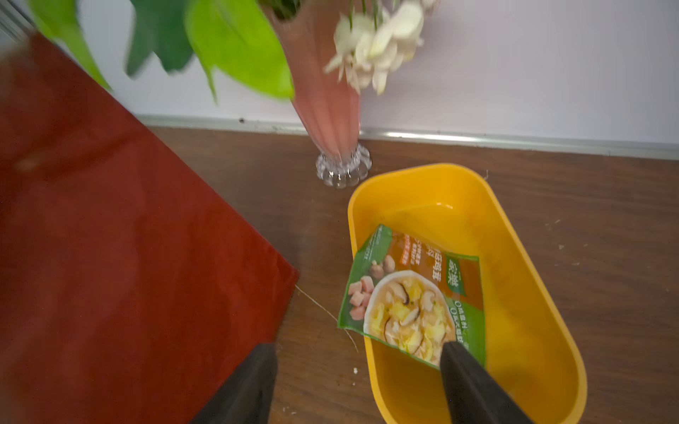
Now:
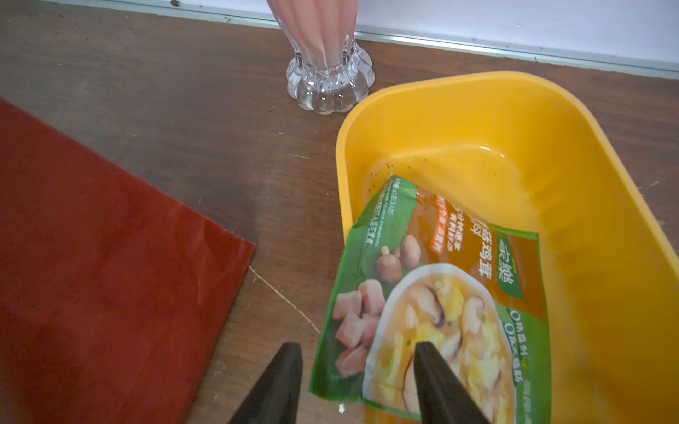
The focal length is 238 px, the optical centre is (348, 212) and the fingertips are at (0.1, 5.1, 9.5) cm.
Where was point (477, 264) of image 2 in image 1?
[431, 272]
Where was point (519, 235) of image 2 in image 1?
[466, 258]
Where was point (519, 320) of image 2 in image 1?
[460, 306]
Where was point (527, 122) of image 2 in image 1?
[460, 190]
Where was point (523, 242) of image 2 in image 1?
[468, 262]
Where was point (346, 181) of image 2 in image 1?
[353, 229]
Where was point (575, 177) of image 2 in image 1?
[486, 221]
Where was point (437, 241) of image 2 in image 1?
[404, 258]
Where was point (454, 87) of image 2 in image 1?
[413, 174]
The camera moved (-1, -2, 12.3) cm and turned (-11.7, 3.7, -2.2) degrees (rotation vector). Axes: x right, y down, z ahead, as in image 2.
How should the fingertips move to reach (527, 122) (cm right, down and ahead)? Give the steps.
In image 1: (460, 190)
Lens distortion: small
Corrected for the turn = (460, 190) rotated by (11.7, -3.7, 2.2) degrees = (447, 145)
Parallax in x = 447 - 527 = -80 px
Pixels from centre = 447 - 348 = 99 px
Depth = (focal length * move right - pixels from centre * move ahead) / parallax = (238 * (-1) - 99 * 12.3) / (-80) = (-238 - 1217.7) / (-80) = -1455.7 / (-80) = 18.2 cm
Right of the camera ~ 13.7 cm
Down from the camera ~ -6.5 cm
From the fingertips = (right, down, depth) - fingertips = (13.7, -6.5, 18.2) - (0.1, 5.1, 9.5) = (13.6, -11.6, 8.7) cm
Between the fingers? no
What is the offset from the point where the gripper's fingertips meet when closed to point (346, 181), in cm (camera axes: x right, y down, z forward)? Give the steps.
In image 1: (353, 229)
Lens distortion: small
Corrected for the turn = (353, 229) rotated by (11.7, -3.7, 2.2) degrees = (338, 180)
Parallax in x = 338 - 346 = -8 px, too small to triangulate
Estimated depth ~ 14.7 cm
Right of the camera = (x - centre x) * depth / focal length = (346 - 348) * 14.7 / 238 = -0.1 cm
Down from the camera = (y - centre y) * depth / focal length = (181 - 212) * 14.7 / 238 = -1.9 cm
From the fingertips = (right, down, depth) - fingertips = (-0.1, -1.9, 14.7) - (0.1, 5.1, 9.5) = (-0.2, -7.0, 5.2) cm
Between the fingers? no
